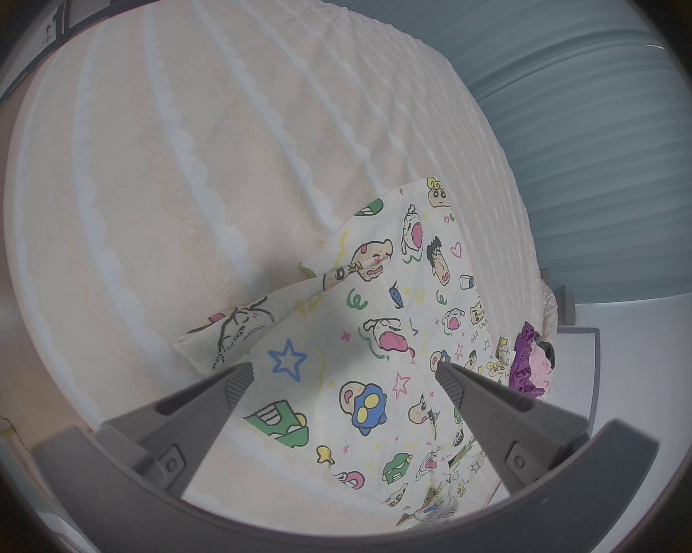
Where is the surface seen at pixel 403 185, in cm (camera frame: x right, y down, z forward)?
(6.8, -10.8, 21.3)

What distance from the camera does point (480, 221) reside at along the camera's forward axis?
0.347 meters

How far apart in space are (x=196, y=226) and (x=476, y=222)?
0.423 metres

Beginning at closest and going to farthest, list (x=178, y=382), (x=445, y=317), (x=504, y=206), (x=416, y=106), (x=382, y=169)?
(x=178, y=382), (x=382, y=169), (x=445, y=317), (x=416, y=106), (x=504, y=206)

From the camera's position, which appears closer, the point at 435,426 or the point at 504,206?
the point at 435,426

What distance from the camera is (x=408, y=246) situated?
201 millimetres

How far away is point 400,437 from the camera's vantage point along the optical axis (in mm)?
170

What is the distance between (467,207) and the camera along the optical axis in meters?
0.315

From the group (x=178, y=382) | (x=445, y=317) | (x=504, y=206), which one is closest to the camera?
(x=178, y=382)

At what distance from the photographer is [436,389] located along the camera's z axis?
0.696ft

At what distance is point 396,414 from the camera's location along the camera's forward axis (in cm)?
16.8

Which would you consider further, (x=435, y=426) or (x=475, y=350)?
(x=475, y=350)

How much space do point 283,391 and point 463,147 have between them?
0.546m

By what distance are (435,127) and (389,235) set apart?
0.985 feet

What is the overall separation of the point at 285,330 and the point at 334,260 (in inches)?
2.61

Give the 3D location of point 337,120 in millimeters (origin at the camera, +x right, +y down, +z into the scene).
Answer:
(-9, -166, 172)

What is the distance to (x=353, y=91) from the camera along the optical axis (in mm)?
191

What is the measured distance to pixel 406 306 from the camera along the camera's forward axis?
190 mm

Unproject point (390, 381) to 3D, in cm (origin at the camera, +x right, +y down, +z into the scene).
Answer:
(4.1, 9.7, 16.7)

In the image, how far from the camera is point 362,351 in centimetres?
15.2

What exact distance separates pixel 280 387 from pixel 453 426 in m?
0.301

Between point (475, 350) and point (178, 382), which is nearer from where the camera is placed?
point (178, 382)

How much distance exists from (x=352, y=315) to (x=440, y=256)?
158 mm
